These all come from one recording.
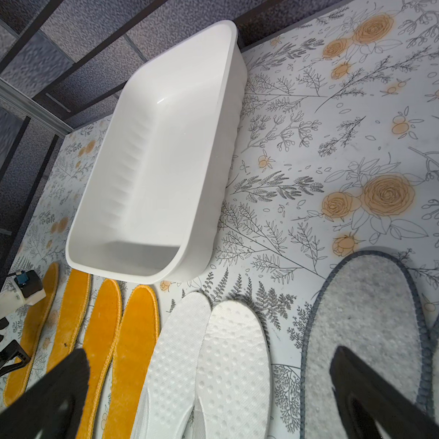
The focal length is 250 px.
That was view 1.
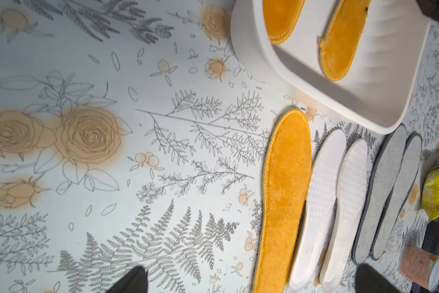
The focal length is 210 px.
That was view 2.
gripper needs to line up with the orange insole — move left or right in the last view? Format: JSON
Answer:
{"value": "right"}
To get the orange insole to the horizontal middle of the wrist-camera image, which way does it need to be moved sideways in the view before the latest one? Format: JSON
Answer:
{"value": "right"}
